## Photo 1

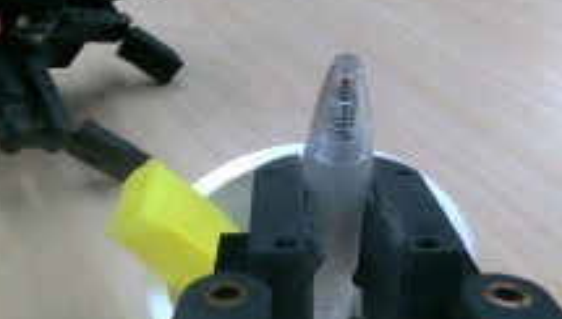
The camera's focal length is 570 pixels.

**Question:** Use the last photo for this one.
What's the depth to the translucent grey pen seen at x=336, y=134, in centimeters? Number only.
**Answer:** 9.4

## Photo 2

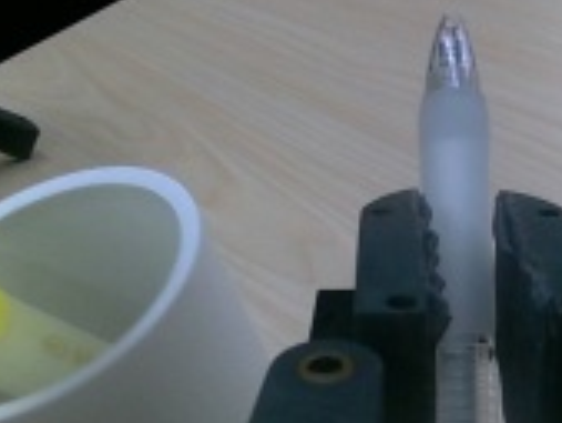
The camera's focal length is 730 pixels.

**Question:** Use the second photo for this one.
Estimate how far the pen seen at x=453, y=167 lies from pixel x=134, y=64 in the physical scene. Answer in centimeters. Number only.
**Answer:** 42.3

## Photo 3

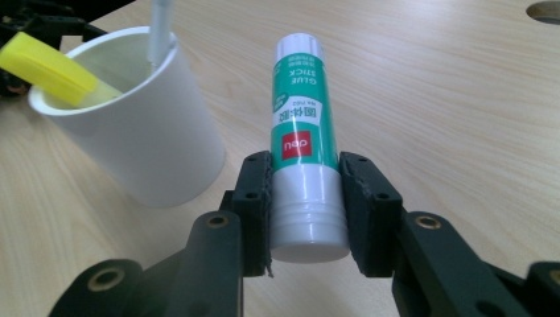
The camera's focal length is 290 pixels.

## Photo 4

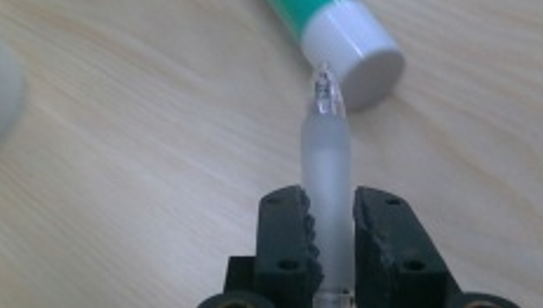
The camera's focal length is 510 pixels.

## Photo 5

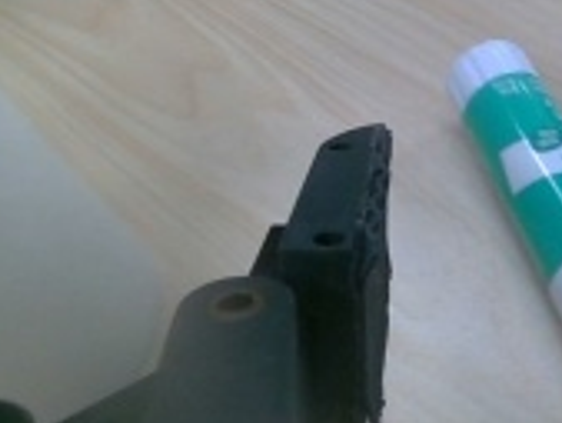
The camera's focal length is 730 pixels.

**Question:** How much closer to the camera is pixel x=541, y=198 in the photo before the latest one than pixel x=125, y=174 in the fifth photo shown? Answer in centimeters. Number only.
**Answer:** 10.0

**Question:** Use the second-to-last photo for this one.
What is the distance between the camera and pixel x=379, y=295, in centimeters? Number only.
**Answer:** 7.9

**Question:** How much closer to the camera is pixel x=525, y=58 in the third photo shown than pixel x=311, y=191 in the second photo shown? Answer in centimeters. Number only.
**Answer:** 9.4

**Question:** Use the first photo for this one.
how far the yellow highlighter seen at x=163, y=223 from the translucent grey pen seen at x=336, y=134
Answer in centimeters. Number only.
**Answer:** 5.8

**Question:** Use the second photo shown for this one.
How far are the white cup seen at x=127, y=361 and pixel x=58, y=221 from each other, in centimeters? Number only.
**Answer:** 7.5

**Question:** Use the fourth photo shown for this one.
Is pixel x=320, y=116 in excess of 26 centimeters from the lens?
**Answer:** no

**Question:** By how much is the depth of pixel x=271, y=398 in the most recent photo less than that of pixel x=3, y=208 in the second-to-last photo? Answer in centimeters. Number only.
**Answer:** 11.0

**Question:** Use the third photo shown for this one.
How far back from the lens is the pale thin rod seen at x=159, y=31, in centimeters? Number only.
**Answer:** 15.5

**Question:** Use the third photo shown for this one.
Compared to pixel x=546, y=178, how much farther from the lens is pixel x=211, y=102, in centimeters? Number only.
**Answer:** 10.6

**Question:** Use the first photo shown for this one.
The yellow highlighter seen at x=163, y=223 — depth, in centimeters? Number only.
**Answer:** 13.5

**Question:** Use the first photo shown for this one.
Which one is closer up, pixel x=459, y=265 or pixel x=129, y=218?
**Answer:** pixel x=459, y=265

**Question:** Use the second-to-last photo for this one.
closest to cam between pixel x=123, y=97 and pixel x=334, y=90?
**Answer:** pixel x=334, y=90

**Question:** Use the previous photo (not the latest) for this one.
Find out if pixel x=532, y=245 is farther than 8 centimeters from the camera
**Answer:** yes

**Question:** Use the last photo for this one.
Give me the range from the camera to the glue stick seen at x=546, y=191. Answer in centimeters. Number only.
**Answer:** 15.7

